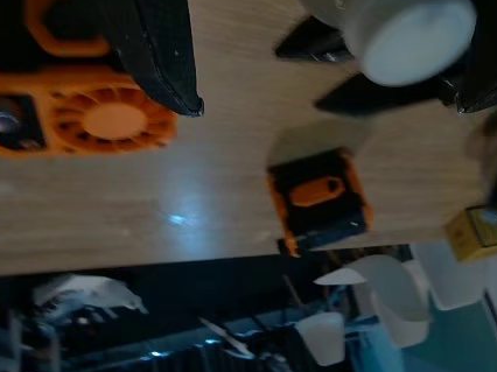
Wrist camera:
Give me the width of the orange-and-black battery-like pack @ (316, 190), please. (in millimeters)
I'd put it at 80 mm.
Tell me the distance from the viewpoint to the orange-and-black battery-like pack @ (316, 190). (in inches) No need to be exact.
Maybe 17 in.
